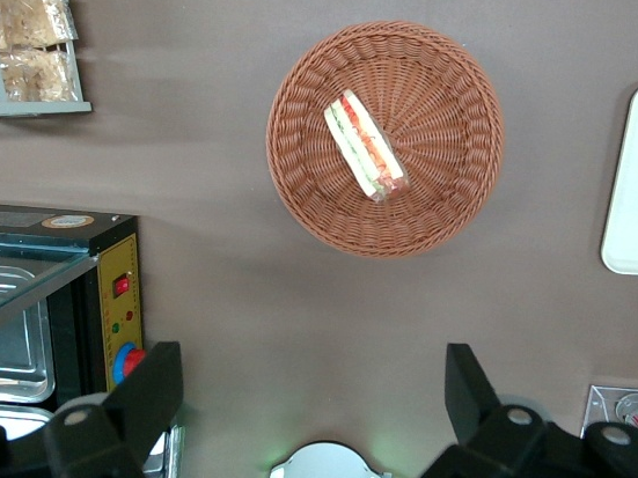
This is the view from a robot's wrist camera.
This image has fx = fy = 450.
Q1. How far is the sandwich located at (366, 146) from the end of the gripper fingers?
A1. Approximately 37.8 cm.

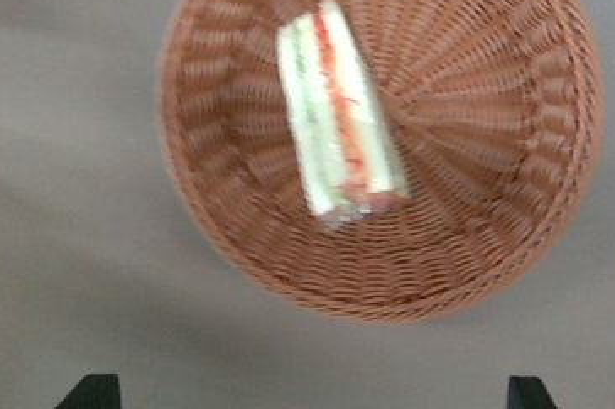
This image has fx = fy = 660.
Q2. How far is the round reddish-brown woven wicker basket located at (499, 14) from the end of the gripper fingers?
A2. Approximately 34.6 cm.

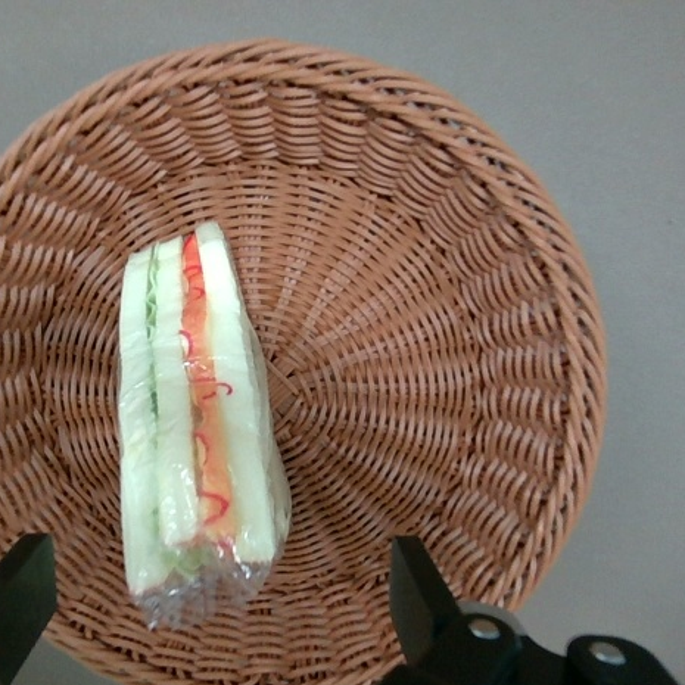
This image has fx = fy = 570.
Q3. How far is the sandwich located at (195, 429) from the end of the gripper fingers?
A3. Approximately 4.7 cm.

